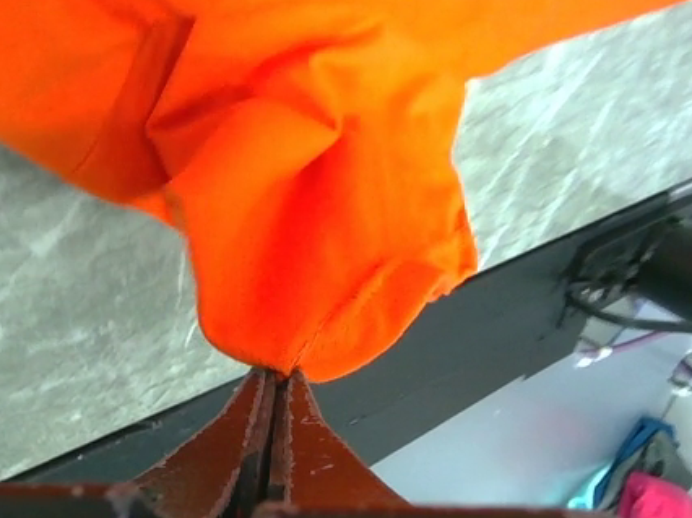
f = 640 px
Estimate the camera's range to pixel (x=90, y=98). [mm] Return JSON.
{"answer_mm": 167}

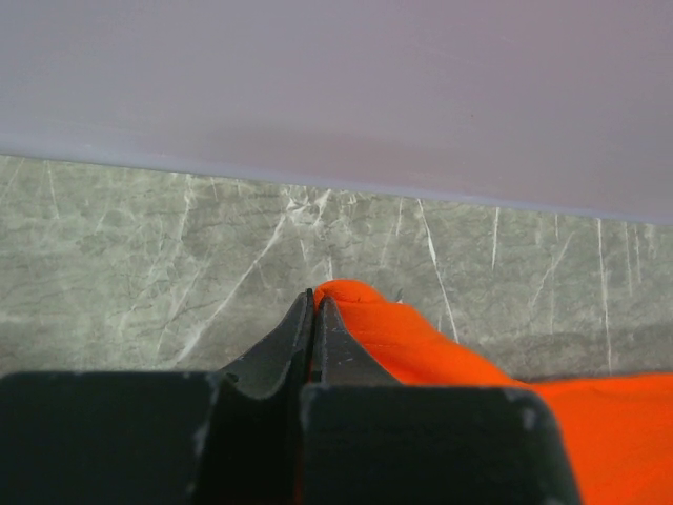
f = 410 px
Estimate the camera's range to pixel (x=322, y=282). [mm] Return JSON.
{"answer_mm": 306}

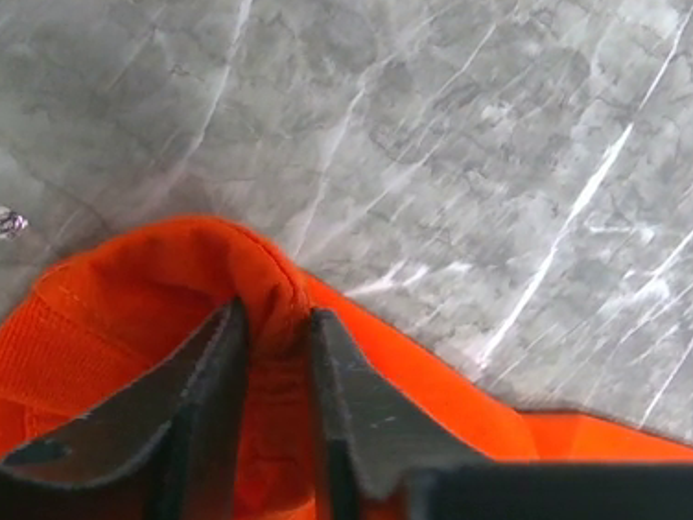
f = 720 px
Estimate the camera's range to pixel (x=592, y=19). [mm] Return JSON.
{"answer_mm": 191}

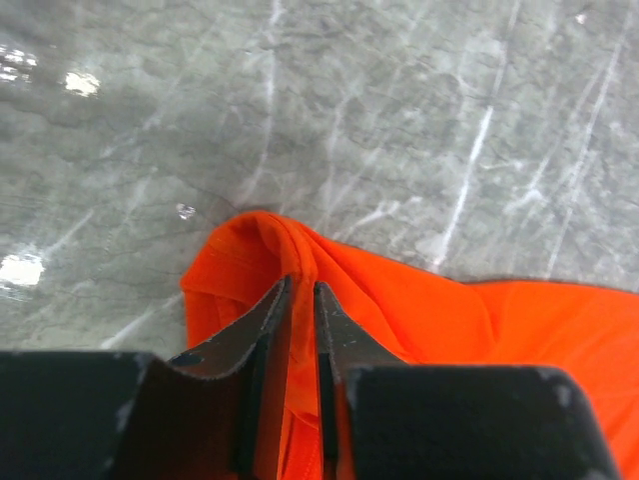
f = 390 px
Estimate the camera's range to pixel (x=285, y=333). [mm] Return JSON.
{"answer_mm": 125}

